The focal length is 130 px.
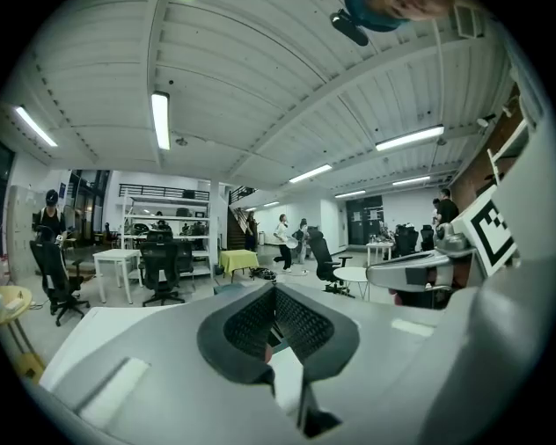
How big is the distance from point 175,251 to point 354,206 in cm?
688.4

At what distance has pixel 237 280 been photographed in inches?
114.70

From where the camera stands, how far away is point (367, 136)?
2.042 m

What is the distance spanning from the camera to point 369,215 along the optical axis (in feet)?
18.023

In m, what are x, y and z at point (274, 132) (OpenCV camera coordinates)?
(-0.046, -1.520, 1.978)

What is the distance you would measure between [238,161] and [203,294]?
3.123 metres

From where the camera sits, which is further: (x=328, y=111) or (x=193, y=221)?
(x=193, y=221)

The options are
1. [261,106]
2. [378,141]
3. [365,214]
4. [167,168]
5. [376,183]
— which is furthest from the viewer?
[365,214]

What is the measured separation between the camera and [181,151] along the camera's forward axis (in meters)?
2.411

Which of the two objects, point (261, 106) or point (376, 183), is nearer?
point (261, 106)

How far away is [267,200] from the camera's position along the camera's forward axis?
618.1 cm

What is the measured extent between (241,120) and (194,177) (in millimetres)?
2413

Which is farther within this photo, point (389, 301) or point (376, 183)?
point (376, 183)

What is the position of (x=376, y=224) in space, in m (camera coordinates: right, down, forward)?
(4.466, 0.114, 5.294)

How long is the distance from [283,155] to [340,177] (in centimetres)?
233.7

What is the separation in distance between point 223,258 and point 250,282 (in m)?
0.797

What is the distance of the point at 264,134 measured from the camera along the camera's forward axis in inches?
87.06

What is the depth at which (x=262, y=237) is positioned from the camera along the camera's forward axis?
7.230 metres

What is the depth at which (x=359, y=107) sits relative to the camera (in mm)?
1443

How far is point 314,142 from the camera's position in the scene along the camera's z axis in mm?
2440

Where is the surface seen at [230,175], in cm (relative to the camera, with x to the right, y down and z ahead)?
(-142.8, -140.7, 370.2)

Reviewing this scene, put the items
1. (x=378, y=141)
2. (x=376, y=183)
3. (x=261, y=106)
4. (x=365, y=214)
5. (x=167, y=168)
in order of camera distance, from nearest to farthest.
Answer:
(x=261, y=106) < (x=378, y=141) < (x=167, y=168) < (x=376, y=183) < (x=365, y=214)

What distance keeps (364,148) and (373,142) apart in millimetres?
295
